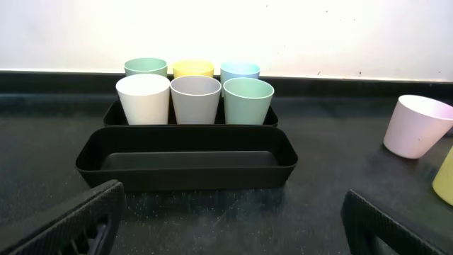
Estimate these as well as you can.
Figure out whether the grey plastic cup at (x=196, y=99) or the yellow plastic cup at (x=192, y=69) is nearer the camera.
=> grey plastic cup
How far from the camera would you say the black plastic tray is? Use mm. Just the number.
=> 261
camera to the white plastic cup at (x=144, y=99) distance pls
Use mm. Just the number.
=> 313
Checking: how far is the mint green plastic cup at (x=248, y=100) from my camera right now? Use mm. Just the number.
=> 322
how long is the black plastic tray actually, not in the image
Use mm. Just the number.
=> 257
